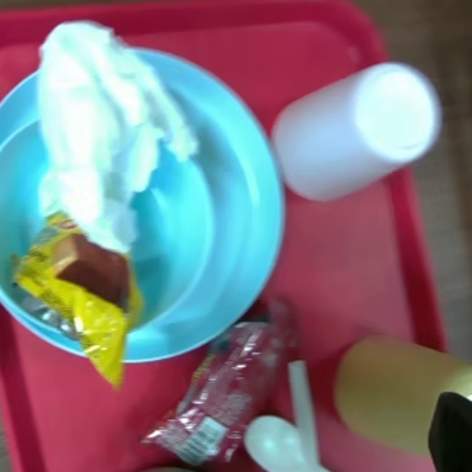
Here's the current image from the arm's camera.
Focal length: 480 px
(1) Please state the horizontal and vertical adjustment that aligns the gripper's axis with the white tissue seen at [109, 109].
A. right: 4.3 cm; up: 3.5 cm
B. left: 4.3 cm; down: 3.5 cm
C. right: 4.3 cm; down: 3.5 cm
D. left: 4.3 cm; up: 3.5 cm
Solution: D. left: 4.3 cm; up: 3.5 cm
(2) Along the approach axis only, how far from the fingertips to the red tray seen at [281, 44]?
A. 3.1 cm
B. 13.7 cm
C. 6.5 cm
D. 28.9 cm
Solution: D. 28.9 cm
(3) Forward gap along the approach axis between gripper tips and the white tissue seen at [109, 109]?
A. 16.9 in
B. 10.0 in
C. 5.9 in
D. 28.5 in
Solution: C. 5.9 in
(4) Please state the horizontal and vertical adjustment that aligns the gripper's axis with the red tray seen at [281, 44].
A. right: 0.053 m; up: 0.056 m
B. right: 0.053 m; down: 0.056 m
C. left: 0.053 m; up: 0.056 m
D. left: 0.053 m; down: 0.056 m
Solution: A. right: 0.053 m; up: 0.056 m
